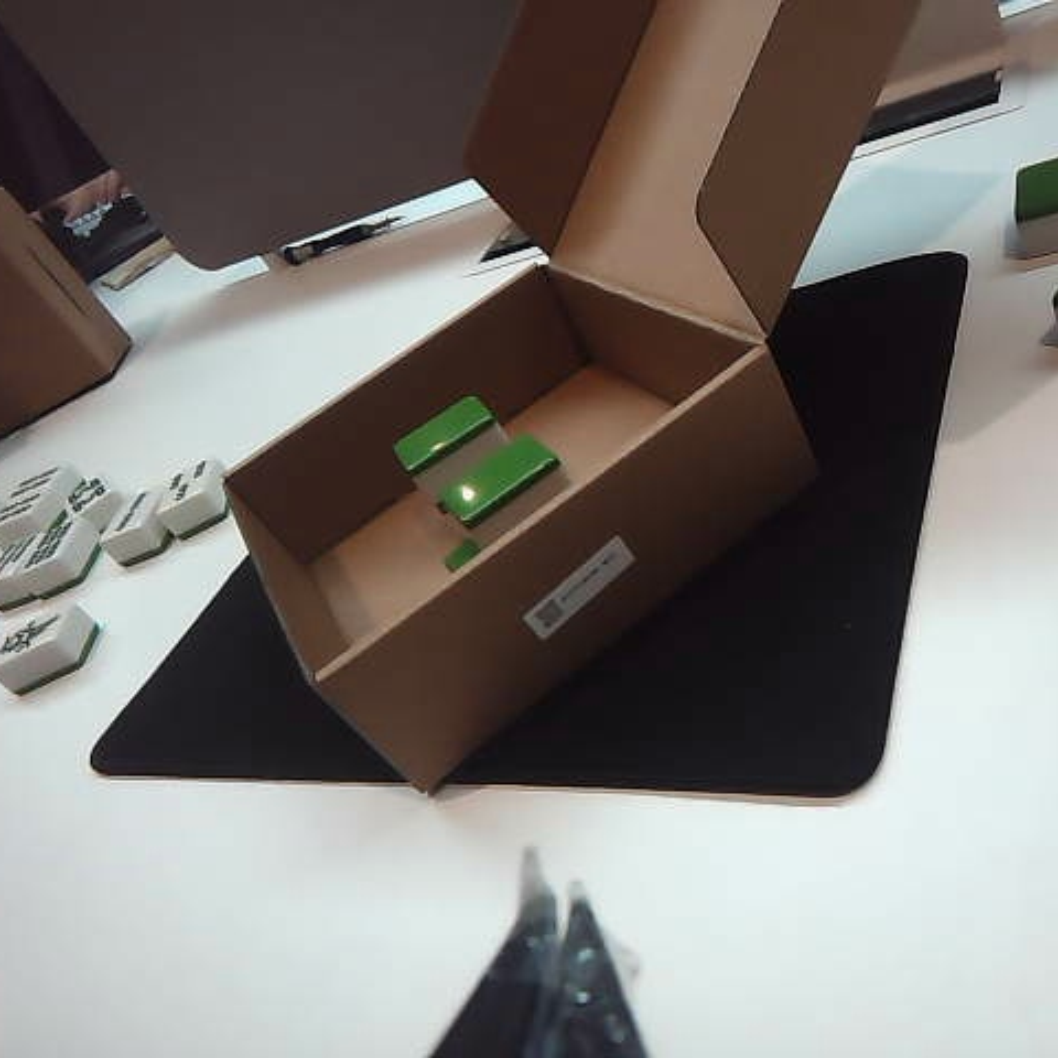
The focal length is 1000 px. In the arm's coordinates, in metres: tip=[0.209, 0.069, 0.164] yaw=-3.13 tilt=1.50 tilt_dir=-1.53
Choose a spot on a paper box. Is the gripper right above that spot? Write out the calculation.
Paper box: at (598, 472)
Where the gripper would land: below the image
Gap right in the image ≈ -0.049 m
Gap up in the image ≈ 0.218 m
Image right, in the arm's axes = (cos(yaw), sin(yaw)) = (cos(-3.13), sin(-3.13)) = (-1.000, -0.012)
Image up, in the arm's axes = (-sin(yaw), cos(yaw)) = (0.012, -1.000)
Move = gap right · image right + gap up · image up = -0.049 · (-1.000, -0.012) + 0.218 · (0.012, -1.000) = (0.052, -0.217) m
Goal = tip + move = (0.209, 0.069) + (0.052, -0.217) = (0.261, -0.148) m
Length of the move = √(0.052² + (-0.217)²) = 0.223 m
Lined up (within 0.02 m)? 0.223 ≥ 0.02, so no
